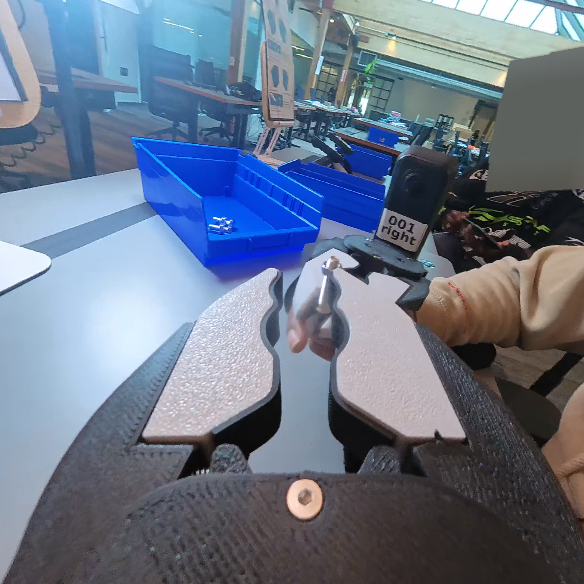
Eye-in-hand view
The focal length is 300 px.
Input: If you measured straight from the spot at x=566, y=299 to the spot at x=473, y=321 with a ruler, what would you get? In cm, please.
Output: roughly 10.2 cm
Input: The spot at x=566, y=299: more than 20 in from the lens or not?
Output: nope
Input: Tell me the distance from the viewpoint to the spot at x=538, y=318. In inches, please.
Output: roughly 14.0 in
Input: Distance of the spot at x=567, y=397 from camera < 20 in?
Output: nope
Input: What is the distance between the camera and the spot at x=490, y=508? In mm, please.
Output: roughly 50 mm
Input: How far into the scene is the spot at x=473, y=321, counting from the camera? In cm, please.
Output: roughly 35.7 cm
